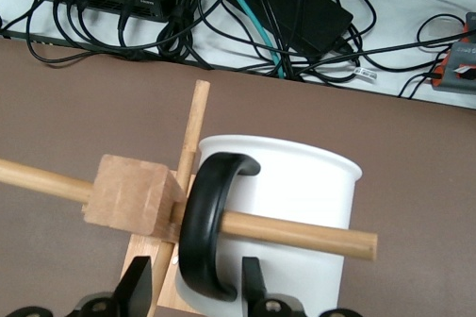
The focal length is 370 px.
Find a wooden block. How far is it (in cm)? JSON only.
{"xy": [134, 196], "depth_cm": 13.1}
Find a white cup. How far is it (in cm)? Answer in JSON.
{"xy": [303, 184], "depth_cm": 17.1}
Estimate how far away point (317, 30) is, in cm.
51.8
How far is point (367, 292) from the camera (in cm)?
44.3
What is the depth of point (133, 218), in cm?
12.9
